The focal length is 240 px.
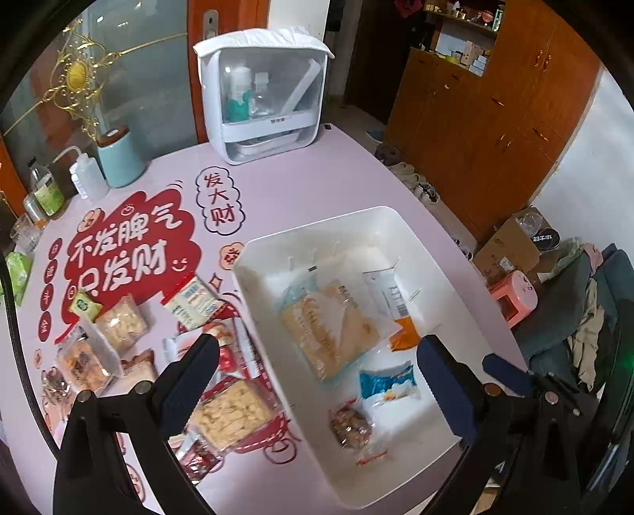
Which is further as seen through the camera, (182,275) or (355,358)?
(182,275)

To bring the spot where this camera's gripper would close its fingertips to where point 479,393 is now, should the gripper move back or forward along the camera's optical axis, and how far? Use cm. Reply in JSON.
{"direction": "back", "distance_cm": 6.8}

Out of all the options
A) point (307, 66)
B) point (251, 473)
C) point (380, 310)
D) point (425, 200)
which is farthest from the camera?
point (425, 200)

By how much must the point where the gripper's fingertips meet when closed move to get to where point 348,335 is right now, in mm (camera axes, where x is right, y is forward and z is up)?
(41, 160, -47)

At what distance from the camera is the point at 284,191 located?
46.7 centimetres

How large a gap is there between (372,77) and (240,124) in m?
2.83

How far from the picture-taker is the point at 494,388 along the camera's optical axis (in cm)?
6.3

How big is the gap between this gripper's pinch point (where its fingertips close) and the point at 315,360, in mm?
164

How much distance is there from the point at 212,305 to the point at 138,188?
0.39 metres

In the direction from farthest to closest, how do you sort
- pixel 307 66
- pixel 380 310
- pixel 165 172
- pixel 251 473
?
pixel 165 172 → pixel 307 66 → pixel 380 310 → pixel 251 473

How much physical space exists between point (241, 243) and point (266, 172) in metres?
0.20

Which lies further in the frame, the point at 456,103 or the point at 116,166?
the point at 456,103

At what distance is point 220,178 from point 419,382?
529mm

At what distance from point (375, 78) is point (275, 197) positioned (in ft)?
9.35

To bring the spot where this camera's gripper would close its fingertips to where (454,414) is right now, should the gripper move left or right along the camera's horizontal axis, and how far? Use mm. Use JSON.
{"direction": "right", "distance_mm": 52}

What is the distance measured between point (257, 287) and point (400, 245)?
0.22 meters

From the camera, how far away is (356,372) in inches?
11.61

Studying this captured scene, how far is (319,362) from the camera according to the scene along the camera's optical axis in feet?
0.90

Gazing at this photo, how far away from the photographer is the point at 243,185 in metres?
0.47

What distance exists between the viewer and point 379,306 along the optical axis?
1.074 feet

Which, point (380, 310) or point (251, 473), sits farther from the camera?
point (380, 310)

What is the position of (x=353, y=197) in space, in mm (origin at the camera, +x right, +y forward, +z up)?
(79, 483, 147)

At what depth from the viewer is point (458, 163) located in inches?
57.10

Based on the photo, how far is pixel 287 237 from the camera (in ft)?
1.00

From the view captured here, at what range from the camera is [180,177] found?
0.47 metres

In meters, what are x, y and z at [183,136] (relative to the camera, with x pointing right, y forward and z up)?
(-0.373, 0.543, 0.376)

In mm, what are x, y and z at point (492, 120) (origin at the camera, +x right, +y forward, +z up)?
(1161, 1046, 970)
